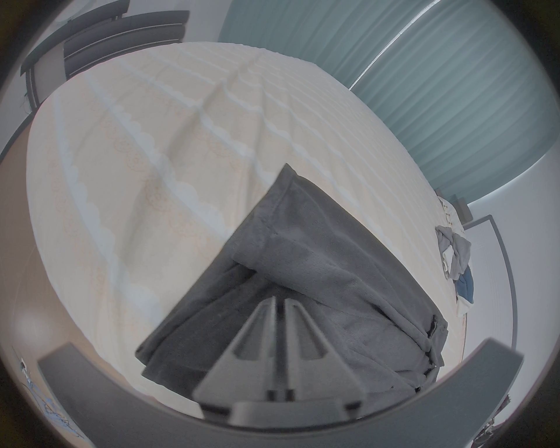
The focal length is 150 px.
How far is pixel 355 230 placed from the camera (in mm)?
149

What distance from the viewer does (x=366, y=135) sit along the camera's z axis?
1.257ft

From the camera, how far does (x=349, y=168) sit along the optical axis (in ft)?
0.779

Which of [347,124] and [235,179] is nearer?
[235,179]

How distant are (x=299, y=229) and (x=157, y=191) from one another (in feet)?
0.388

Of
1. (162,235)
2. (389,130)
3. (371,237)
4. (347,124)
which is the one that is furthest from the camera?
(389,130)

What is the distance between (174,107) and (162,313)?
0.211 metres

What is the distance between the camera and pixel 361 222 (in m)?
0.196

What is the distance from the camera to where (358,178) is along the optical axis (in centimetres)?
23.9

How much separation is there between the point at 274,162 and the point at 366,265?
146mm

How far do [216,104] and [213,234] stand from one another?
17.5cm

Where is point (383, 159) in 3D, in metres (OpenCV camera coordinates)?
(0.313, -0.195, 0.374)

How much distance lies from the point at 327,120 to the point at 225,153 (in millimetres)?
266

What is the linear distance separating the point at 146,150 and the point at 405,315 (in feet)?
1.130

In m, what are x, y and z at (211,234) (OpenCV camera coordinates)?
(-0.050, 0.007, 0.108)

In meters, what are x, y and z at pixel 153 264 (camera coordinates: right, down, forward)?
(-0.083, 0.026, 0.081)

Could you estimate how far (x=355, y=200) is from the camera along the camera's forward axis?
20.7cm

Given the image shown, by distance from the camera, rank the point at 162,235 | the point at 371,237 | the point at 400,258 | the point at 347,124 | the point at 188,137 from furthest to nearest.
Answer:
the point at 347,124
the point at 400,258
the point at 371,237
the point at 188,137
the point at 162,235

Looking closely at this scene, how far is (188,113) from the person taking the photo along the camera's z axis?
0.437ft

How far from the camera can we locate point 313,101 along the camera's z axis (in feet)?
0.986

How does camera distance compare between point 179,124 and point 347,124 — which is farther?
point 347,124

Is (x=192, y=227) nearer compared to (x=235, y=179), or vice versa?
(x=192, y=227)

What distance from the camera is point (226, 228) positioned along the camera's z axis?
0.114 m
